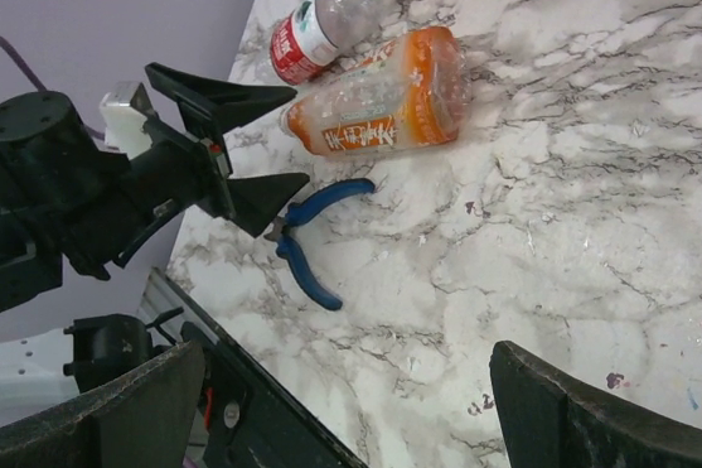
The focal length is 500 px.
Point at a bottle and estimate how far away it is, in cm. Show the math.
Location: (403, 100)
Opposite edges: (365, 61), (386, 150)
Span in the image = sqrt((386 - 365)**2 + (150 - 61)**2) = 91 px
Actual span ~ 7.3 cm
Distance = focal length * actual span / span in the image = 500 * 7.3 / 91 = 40.1 cm
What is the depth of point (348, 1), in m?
0.44
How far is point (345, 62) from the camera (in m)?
0.50
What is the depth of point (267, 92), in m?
0.40
